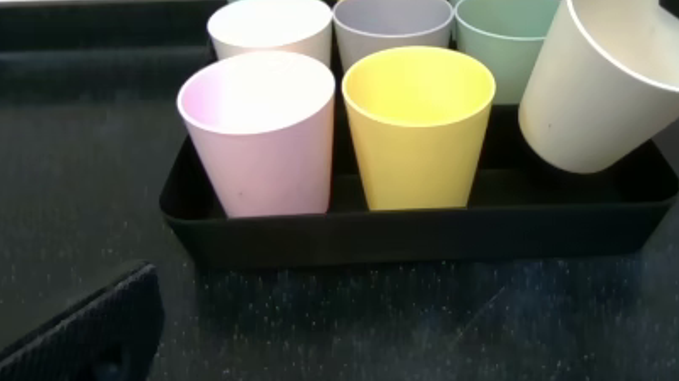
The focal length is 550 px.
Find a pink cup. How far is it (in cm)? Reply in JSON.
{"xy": [258, 134], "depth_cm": 23.7}
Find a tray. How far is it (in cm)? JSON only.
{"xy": [422, 227], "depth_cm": 26.8}
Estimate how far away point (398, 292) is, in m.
0.278
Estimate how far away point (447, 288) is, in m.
0.278
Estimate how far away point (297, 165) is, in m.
0.257
